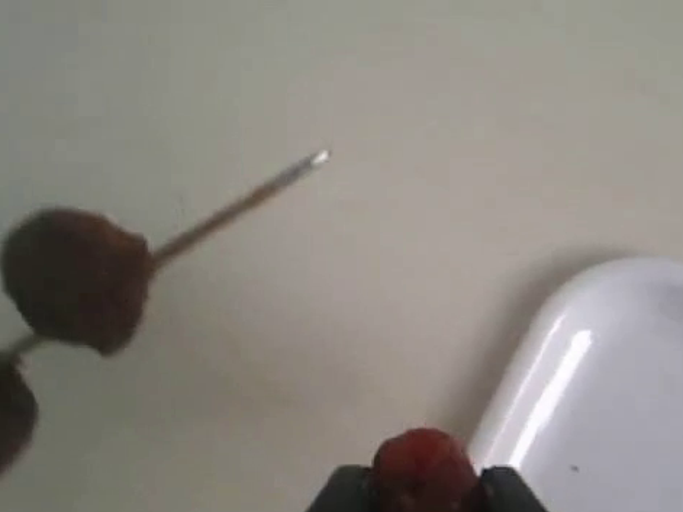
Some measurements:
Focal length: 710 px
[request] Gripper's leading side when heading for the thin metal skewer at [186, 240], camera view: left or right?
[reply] left
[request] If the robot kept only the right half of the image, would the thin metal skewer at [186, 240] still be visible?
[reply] no
